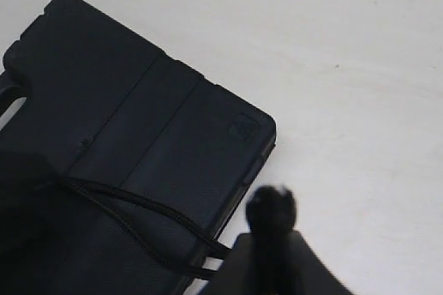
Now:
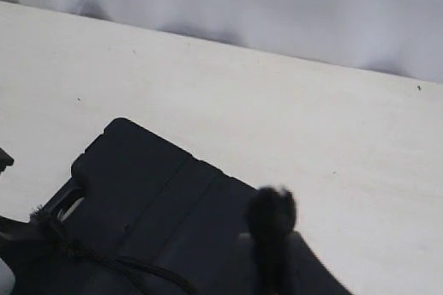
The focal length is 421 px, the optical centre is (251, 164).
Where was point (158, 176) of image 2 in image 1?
[118, 72]
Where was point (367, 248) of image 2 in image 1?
[371, 156]
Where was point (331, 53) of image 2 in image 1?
out of view
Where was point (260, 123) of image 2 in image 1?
[247, 4]
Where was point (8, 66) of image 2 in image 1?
out of view
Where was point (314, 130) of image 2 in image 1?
[314, 13]
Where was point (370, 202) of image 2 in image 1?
[378, 103]
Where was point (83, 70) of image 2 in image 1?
out of view
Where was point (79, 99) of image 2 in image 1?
out of view
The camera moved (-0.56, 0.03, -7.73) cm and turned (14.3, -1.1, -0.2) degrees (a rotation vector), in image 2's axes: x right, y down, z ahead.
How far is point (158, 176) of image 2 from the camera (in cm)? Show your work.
Same point in image 1: (118, 72)
Lens distortion: small
Corrected for the turn = (118, 72) rotated by (-14.3, 1.1, 0.2) degrees = (130, 178)
Parallax in x = 130 − 158 = -28 px
Pixels from centre = 130 − 251 = -121 px
Depth = (focal length × move right − pixels from centre × move ahead) / parallax = (421 × (-0.56) − (-121) × (-7.73)) / (-28) = (-235.76 − 935.33) / (-28) = -1171.09 / (-28) = 41.8 cm
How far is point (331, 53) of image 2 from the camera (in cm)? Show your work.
Same point in image 1: out of view, so can't triangulate
Depth ≈ 57.5 cm
